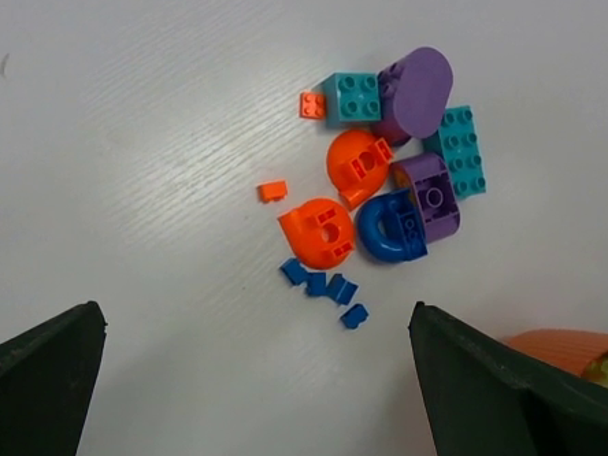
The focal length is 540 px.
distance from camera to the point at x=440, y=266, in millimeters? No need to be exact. ~394 mm
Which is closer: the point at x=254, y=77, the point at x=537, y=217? the point at x=254, y=77
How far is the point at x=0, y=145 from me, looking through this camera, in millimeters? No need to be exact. ~285 mm
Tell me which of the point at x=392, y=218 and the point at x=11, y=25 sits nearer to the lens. the point at x=11, y=25
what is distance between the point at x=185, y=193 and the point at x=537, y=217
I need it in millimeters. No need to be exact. ~280 mm
